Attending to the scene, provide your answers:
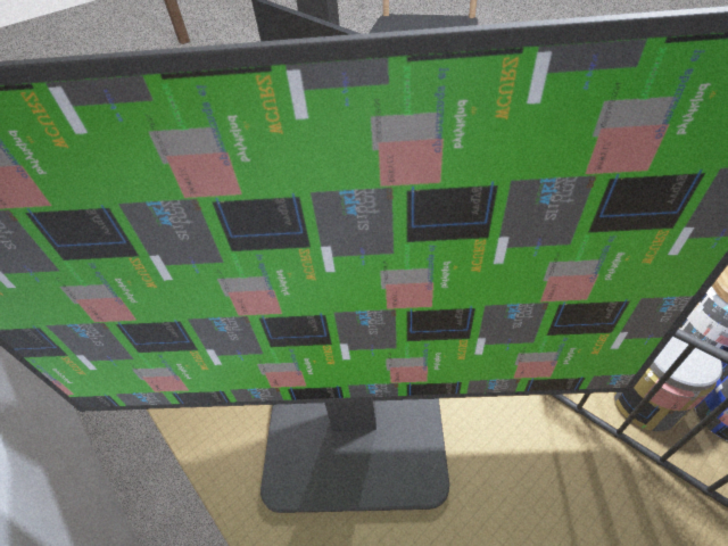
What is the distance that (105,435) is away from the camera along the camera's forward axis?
1266 millimetres

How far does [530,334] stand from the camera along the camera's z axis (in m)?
0.39

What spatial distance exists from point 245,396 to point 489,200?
1.086ft

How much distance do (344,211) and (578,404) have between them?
1.440 ft

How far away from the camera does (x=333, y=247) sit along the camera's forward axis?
12.36 inches

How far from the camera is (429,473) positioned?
1.722 feet

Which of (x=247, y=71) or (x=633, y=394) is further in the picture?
(x=633, y=394)

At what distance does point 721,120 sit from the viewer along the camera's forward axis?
244 millimetres

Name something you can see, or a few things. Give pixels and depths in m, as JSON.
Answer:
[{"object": "monitor", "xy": [364, 229], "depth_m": 0.302}, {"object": "jar", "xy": [675, 391], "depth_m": 0.482}]

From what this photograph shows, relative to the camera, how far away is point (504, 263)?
327mm

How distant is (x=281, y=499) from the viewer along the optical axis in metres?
0.52

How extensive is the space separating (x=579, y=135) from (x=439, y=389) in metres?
0.29

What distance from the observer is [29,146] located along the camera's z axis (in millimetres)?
254

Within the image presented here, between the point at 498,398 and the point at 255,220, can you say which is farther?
the point at 498,398

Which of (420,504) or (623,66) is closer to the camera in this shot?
(623,66)

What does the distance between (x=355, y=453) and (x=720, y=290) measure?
45.6 centimetres

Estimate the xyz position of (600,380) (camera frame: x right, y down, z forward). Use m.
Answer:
(0.237, 0.108, 0.454)

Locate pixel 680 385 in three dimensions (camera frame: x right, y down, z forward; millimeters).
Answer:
(332, 117, 473)
